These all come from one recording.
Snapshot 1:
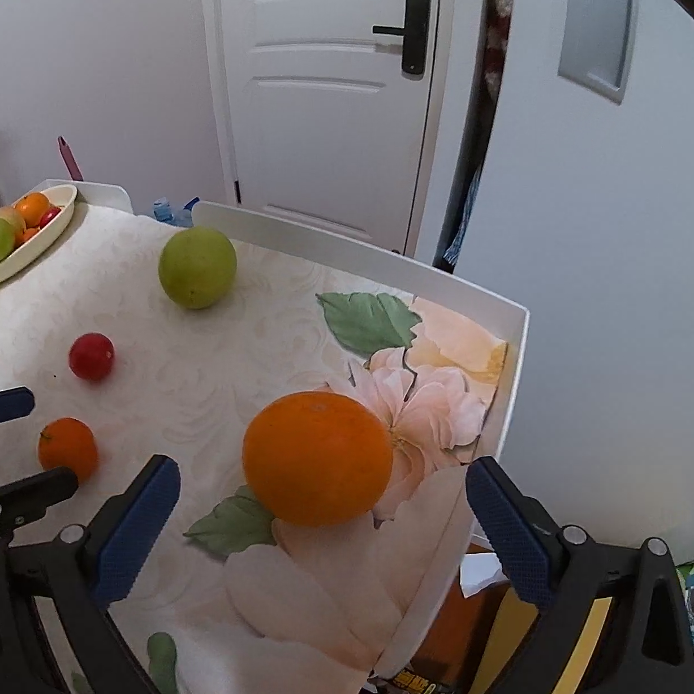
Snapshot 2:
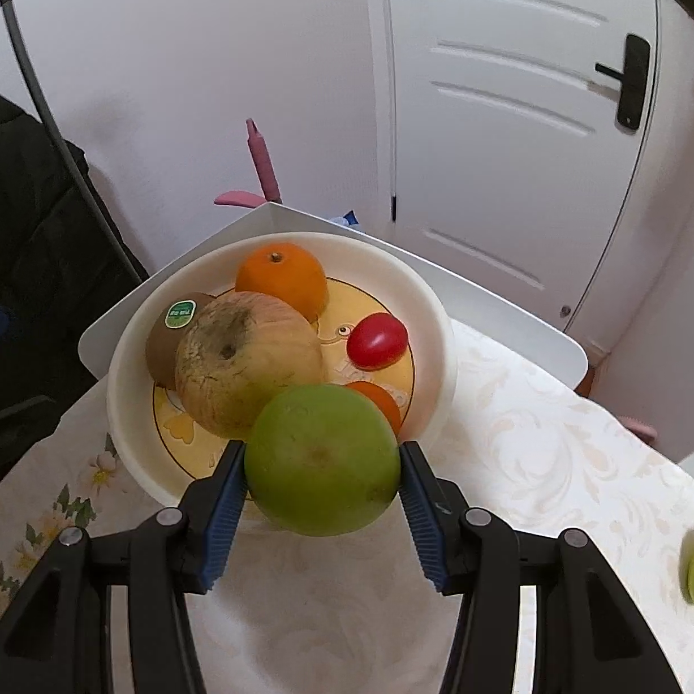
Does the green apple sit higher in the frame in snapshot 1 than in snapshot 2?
yes

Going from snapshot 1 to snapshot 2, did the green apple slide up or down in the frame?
down

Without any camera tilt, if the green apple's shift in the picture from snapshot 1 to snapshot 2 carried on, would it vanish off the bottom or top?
bottom

